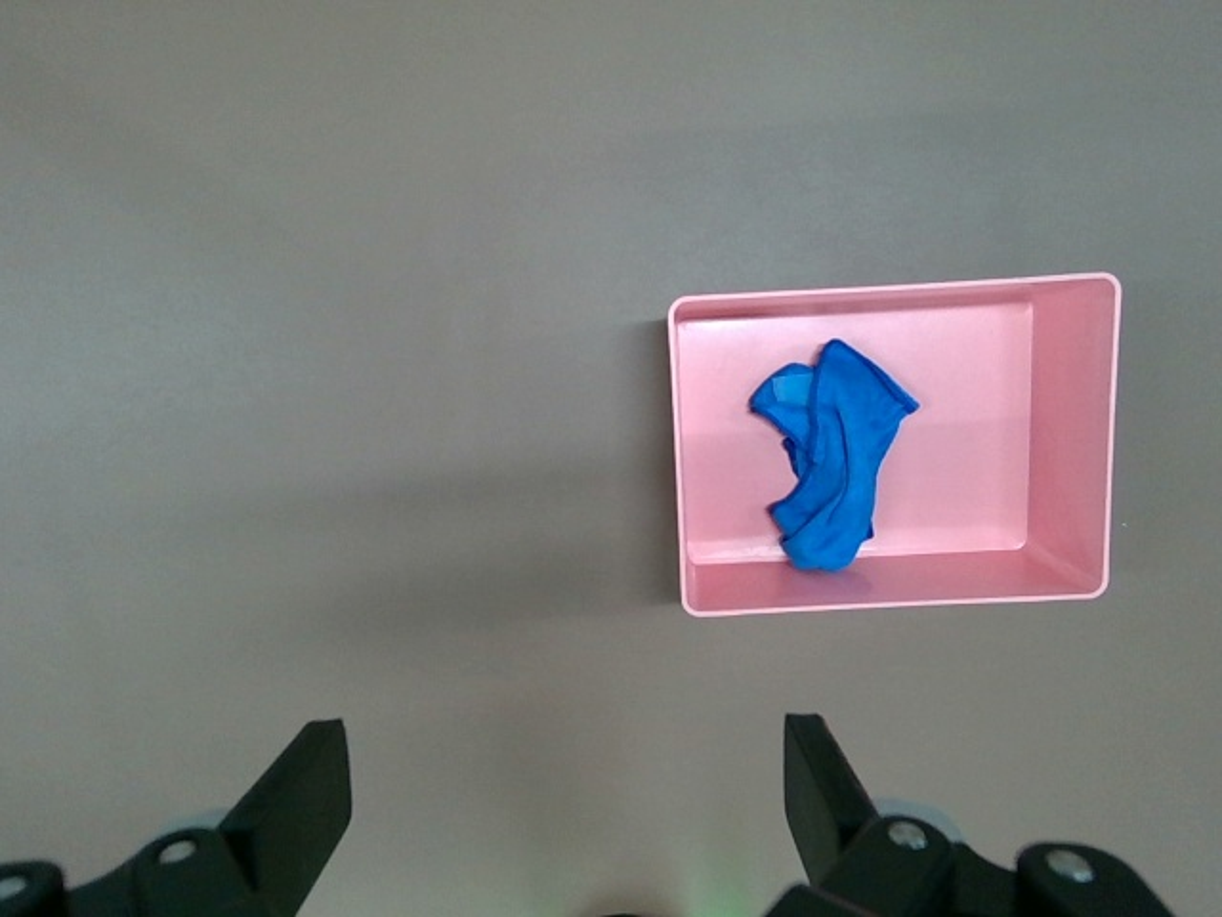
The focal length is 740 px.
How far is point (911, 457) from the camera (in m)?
0.637
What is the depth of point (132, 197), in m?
0.630
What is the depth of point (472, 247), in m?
0.625
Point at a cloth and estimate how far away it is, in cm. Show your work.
Pixel: (829, 457)
Endpoints: (782, 546), (853, 350)
Size in the image = sqrt((853 - 782)^2 + (546 - 350)^2) = 208 px
True size ≈ 17.4 cm
Distance from the camera = focal length * true size / size in the image = 740 * 17.4 / 208 = 61.9 cm
